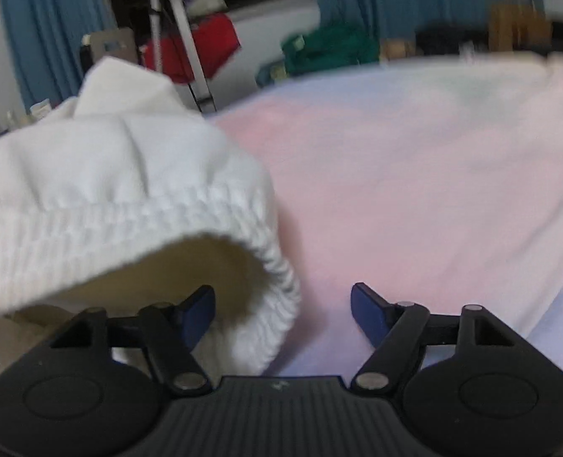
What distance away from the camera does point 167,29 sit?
93.0 cm

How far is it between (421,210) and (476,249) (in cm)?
5.3

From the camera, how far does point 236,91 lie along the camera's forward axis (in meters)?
1.547

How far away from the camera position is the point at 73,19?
3.957 feet

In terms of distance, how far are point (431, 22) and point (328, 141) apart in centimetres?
144.3

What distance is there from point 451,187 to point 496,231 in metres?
0.057

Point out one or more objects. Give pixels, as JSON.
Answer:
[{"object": "waistband", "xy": [109, 217]}]

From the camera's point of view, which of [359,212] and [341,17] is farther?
[341,17]

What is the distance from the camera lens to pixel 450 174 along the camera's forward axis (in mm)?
229

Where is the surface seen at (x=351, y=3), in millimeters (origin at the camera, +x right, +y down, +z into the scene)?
(326, -1046, 1161)

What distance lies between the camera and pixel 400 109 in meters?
0.330

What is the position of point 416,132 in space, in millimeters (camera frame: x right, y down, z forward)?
(138, -98, 289)

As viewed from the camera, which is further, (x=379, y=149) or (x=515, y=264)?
(x=379, y=149)

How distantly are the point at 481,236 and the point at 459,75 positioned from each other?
0.345m

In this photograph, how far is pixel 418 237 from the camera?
0.188 m

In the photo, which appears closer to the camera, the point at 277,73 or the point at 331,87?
the point at 331,87

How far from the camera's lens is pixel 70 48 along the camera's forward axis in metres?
1.320

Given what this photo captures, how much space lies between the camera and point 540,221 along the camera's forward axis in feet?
0.540
